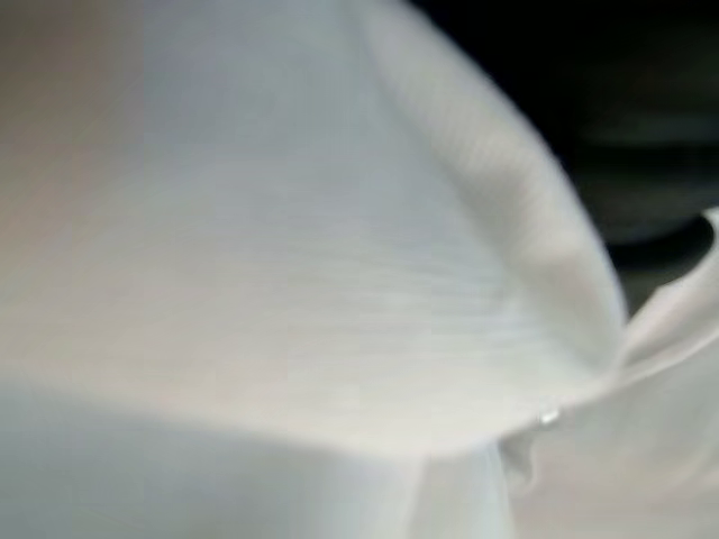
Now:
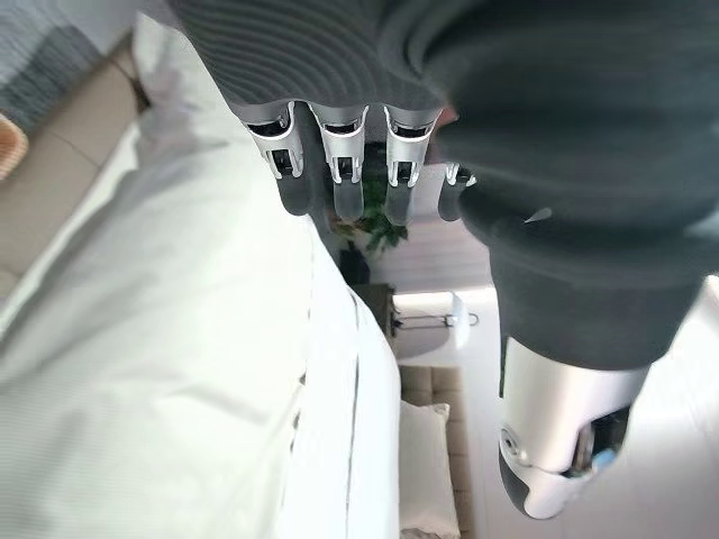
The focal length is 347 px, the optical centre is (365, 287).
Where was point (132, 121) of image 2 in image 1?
out of view
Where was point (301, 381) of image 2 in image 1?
out of view
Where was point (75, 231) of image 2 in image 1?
out of view
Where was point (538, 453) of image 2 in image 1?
moved
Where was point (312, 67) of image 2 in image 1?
moved
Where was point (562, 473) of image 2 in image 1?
moved
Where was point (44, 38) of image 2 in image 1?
out of view
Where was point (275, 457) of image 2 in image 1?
out of view
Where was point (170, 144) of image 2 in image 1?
out of view
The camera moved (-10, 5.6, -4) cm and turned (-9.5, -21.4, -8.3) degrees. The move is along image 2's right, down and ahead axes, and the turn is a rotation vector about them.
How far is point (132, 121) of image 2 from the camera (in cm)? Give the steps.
Match in image 1: out of view, so can't triangulate
Estimated depth ≈ 64.8 cm
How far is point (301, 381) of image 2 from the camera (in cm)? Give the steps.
Match in image 1: out of view, so can't triangulate
Estimated depth ≈ 72.5 cm
